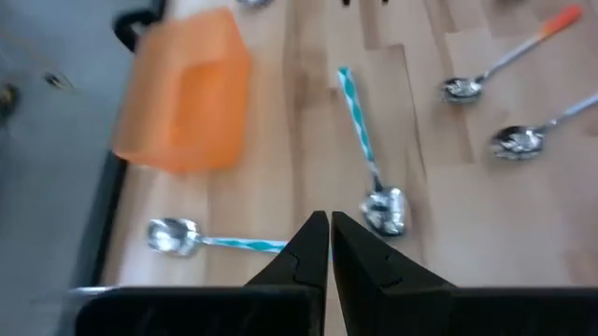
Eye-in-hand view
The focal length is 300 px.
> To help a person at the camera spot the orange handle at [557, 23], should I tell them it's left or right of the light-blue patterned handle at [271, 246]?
right
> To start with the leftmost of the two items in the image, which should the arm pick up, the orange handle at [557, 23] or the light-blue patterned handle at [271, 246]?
the light-blue patterned handle
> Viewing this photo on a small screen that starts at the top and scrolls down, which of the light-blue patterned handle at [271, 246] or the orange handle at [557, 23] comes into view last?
the light-blue patterned handle
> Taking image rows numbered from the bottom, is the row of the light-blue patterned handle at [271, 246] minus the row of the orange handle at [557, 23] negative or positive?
negative
